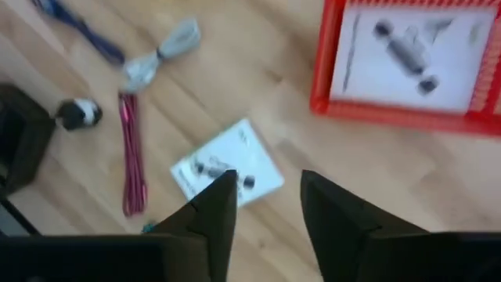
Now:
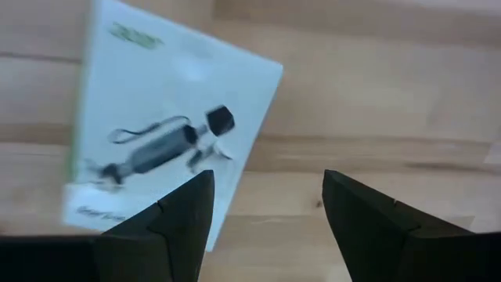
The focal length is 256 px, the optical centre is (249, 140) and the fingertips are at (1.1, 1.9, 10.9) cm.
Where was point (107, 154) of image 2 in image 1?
[204, 160]
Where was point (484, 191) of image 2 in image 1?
out of view
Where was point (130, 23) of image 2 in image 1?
[245, 133]
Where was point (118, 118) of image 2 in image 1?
[217, 153]
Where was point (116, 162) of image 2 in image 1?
[204, 164]
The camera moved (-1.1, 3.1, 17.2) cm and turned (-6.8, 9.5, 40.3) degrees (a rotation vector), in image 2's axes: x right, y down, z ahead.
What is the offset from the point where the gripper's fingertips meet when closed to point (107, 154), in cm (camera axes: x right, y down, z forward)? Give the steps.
In image 1: (204, 160)
Lens distortion: small
Without the rotation = (204, 160) rotated by (6.8, -9.5, -40.3) degrees = (177, 172)
Shift in x = 177 - 107 = 70 px
Pixels from centre = 177 - 249 = -72 px
Depth = (focal length * move right - pixels from centre * move ahead) / shift = (256 * (-1.1) - (-72) * 17.2) / 70 = (-281.6 - (-1238.4)) / 70 = 956.8 / 70 = 13.7 cm
Right of the camera = (x - centre x) * depth / focal length = (107 - 249) * 13.7 / 256 = -7.6 cm
Down from the camera = (y - centre y) * depth / focal length = (154 - 140) * 13.7 / 256 = 0.7 cm
From the fingertips = (right, down, depth) - fingertips = (-7.6, 0.7, 13.7) - (1.1, 1.9, 10.9) = (-8.7, -1.2, 2.8) cm
Would closing now pinch that exact spot? no
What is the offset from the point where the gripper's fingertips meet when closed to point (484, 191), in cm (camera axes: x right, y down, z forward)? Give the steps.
In image 1: out of view, so can't triangulate
Estimated depth ≈ 17.3 cm
Right of the camera ≈ 16.1 cm
Down from the camera ≈ 3.5 cm
From the fingertips = (right, down, depth) - fingertips = (16.1, 3.5, 17.3) - (1.1, 1.9, 10.9) = (15.0, 1.6, 6.4) cm
Would closing now pinch that exact spot? no
